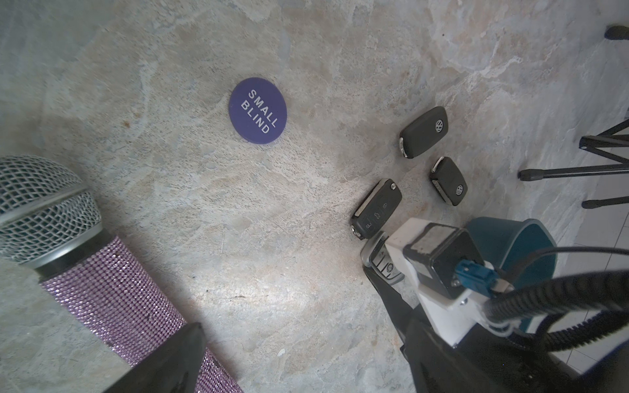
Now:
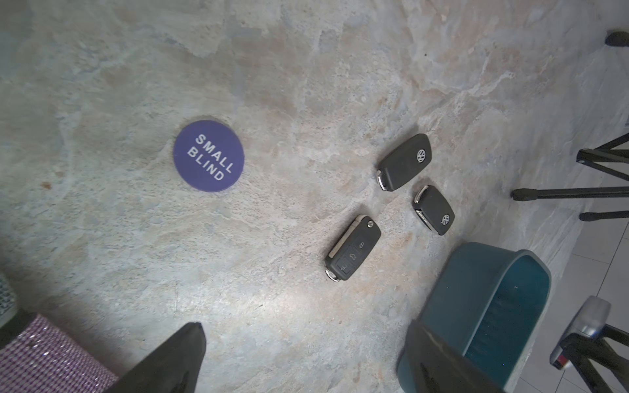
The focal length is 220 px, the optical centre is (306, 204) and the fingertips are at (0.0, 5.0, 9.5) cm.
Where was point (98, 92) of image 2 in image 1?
[172, 45]
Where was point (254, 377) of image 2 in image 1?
[285, 327]
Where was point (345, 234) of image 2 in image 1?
[370, 196]
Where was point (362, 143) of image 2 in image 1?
[386, 112]
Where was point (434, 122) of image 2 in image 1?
[449, 98]
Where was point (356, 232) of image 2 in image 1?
[380, 193]
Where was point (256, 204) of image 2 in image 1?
[294, 159]
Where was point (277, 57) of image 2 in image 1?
[317, 27]
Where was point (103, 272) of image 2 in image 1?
[165, 209]
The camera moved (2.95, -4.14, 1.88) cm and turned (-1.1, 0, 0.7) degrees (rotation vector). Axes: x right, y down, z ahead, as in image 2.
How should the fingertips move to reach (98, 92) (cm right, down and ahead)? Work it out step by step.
Same point in image 1: (172, 45)
Lens distortion: small
Without the rotation = (172, 45) rotated by (1.1, 0, -0.7) degrees = (168, 40)
Disparity in x = 168 - 98 = 70 px
Pixels from centre = 168 - 306 = -138 px
Depth = (focal length * move right - pixels from centre * move ahead) / disparity = (220 * 2.95 - (-138) * 1.88) / 70 = (649 - (-259.44)) / 70 = 908.44 / 70 = 13.0 cm
Right of the camera ≈ -12.3 cm
Down from the camera ≈ -6.2 cm
From the fingertips = (right, down, depth) - fingertips = (-12.3, -6.2, 13.0) - (0.0, 5.0, 9.5) = (-12.3, -11.2, 3.5) cm
If I closed now, would that point be between the fingertips? no
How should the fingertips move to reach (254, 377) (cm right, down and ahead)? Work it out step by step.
Same point in image 1: (285, 327)
Lens distortion: small
Without the rotation = (285, 327) rotated by (1.1, 0, -0.7) degrees = (287, 322)
Disparity in y = 322 - 377 = -55 px
Pixels from centre = 322 - 204 = 118 px
Depth = (focal length * move down - pixels from centre * move ahead) / disparity = (220 * (-4.14) - 118 * 1.88) / (-55) = (-910.8 - 221.84) / (-55) = -1132.64 / (-55) = 20.6 cm
Right of the camera ≈ -4.8 cm
Down from the camera ≈ 15.2 cm
From the fingertips = (right, down, depth) - fingertips = (-4.8, 15.2, 20.6) - (0.0, 5.0, 9.5) = (-4.8, 10.2, 11.1) cm
If I closed now, would that point be between the fingertips? no
